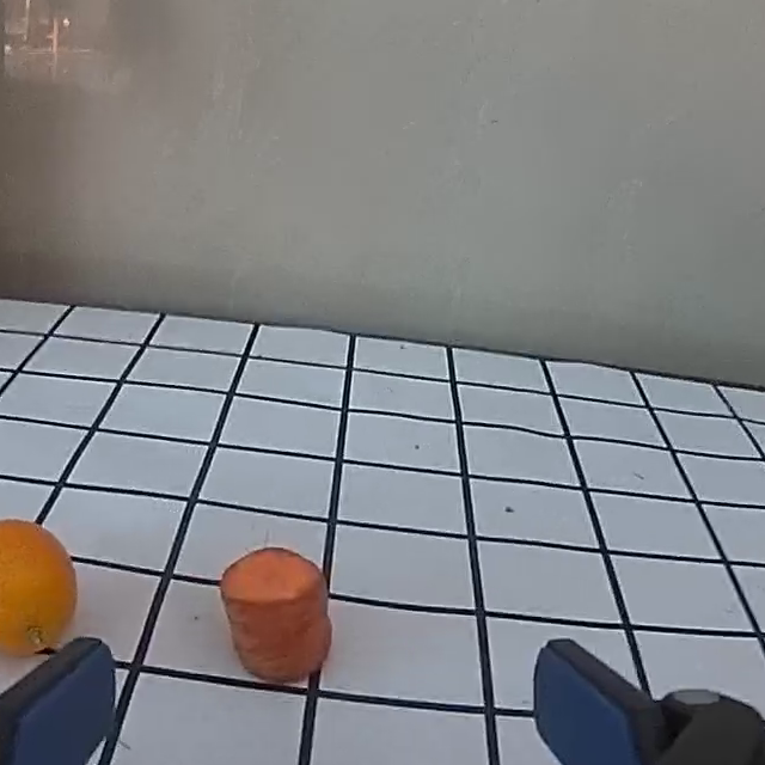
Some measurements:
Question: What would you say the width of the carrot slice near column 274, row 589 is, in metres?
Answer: My estimate is 0.025 metres.

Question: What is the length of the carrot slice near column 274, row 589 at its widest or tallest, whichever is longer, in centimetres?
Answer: Roughly 3.5 centimetres at its longest.

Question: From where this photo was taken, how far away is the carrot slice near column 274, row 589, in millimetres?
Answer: Approximately 224 millimetres.

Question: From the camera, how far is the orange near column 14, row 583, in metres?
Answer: Maybe 0.212 metres.

